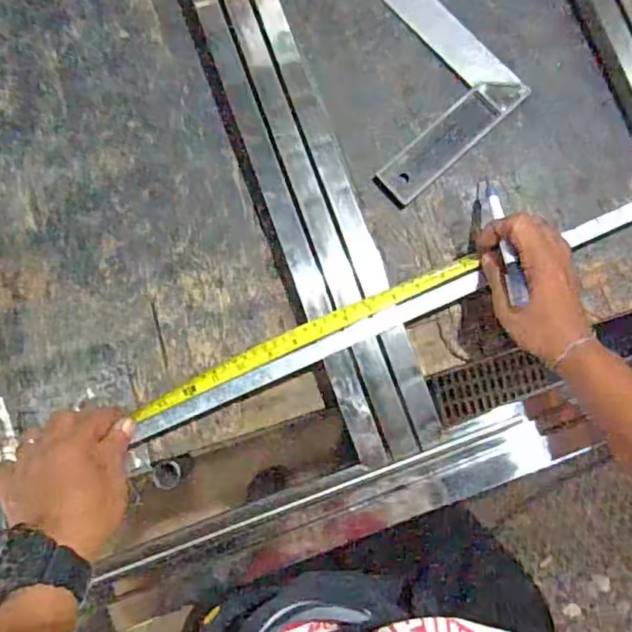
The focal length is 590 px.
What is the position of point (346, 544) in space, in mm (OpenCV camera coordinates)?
(28, 198, 521)

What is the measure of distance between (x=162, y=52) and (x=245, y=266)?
251mm

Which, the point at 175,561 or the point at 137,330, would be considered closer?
the point at 175,561

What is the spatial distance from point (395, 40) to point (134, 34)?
28.0 centimetres

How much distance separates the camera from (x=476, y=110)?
1.930 ft

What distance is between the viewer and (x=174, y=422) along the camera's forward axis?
54.4 cm

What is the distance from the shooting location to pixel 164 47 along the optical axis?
0.62 m

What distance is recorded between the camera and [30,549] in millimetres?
418

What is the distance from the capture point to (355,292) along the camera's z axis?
54.9 cm

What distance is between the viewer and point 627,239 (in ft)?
1.89

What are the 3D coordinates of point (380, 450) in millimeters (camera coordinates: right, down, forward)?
(59, 121, 538)

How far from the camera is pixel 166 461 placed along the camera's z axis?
567mm

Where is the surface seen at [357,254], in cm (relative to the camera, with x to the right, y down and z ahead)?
(4.1, -6.0, 55.7)

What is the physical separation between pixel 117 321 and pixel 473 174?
0.39 metres

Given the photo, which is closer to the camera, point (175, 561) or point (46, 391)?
point (175, 561)

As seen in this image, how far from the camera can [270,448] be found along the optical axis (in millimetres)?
572

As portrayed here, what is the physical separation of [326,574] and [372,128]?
42.9cm

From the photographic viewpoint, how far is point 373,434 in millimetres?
539

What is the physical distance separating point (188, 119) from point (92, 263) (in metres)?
0.18

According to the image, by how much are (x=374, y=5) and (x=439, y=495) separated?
1.649ft

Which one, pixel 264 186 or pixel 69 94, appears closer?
pixel 264 186
